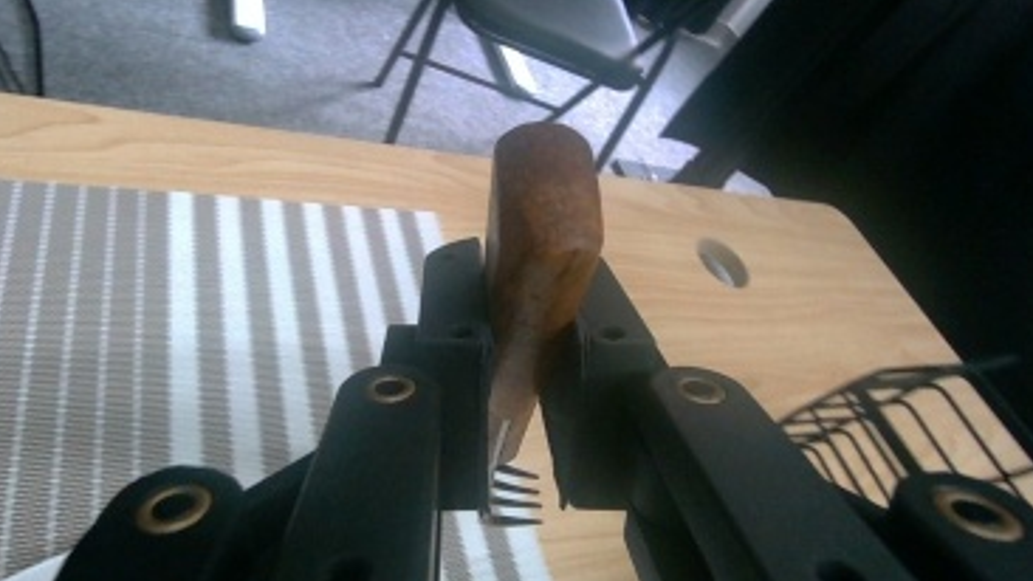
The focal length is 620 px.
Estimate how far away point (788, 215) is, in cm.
58.3
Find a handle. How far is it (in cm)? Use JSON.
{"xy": [537, 238], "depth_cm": 7.5}
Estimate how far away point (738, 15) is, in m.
2.51
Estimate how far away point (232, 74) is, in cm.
130.8
